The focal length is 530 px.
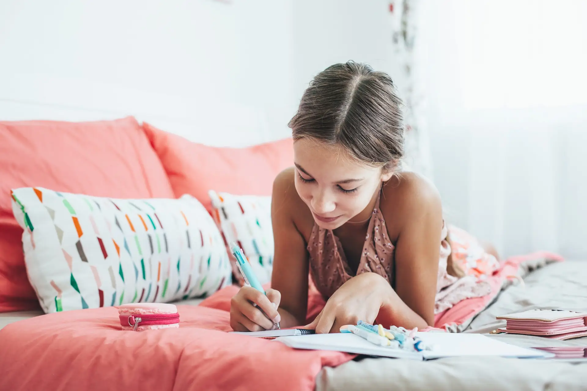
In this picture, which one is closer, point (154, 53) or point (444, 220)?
point (444, 220)

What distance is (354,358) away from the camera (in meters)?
0.71

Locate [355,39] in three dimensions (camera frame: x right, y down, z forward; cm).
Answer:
(33, -83, 279)

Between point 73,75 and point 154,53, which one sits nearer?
point 73,75

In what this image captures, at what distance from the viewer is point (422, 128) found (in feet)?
8.13

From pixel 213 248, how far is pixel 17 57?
828mm

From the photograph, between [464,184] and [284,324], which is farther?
[464,184]

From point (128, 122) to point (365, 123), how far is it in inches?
38.5

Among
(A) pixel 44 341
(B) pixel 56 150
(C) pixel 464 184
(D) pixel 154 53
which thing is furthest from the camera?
(C) pixel 464 184

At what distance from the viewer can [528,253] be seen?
2373 mm

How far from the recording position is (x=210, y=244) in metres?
1.44

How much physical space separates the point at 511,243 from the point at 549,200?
0.26 metres

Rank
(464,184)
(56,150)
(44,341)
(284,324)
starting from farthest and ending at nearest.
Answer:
(464,184)
(56,150)
(284,324)
(44,341)

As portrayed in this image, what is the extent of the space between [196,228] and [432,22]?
173 centimetres

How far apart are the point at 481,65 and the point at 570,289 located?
1.36 metres

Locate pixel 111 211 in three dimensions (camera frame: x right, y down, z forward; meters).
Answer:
(-0.43, 0.04, 1.24)

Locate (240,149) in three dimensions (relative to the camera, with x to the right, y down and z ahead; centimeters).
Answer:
(-20, -17, 195)

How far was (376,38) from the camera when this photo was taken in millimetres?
2746

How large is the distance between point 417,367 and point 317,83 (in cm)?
59

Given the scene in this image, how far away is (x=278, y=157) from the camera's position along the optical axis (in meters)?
2.00

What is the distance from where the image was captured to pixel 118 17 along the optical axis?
74.1 inches

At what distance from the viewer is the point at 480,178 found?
7.97ft

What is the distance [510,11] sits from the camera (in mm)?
2326
